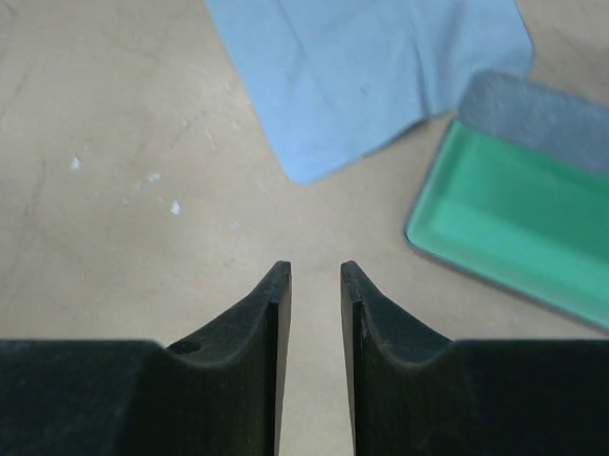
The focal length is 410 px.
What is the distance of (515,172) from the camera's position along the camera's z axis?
0.187 meters

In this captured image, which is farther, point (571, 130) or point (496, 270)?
point (496, 270)

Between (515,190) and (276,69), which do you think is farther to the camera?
(276,69)

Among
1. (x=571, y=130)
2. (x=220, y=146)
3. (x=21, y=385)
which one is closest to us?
(x=21, y=385)

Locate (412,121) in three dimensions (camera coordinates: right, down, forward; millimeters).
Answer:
(53, -52, 198)

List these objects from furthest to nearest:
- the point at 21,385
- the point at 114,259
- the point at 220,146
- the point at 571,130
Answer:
the point at 114,259 > the point at 220,146 > the point at 571,130 > the point at 21,385

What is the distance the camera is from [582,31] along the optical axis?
0.568 feet

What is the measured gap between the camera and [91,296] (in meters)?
0.266

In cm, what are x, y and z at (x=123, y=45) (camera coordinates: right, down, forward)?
(-10.1, -10.2, 23.1)

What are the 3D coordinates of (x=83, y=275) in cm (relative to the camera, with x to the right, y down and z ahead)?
(-14.1, 3.0, 26.5)

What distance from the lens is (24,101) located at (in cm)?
25.5

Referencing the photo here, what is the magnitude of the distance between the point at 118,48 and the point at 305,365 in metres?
0.208

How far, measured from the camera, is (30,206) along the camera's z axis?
10.50 inches

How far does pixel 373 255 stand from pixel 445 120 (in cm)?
7.6

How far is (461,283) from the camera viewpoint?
0.204 meters

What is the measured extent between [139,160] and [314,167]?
4.11 inches

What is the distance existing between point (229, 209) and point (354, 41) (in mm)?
109

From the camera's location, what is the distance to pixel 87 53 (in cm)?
23.8

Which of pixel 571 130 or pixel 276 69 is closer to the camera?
pixel 571 130

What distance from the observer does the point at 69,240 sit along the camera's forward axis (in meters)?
0.263

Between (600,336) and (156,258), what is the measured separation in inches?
9.47

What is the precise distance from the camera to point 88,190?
25.3 centimetres
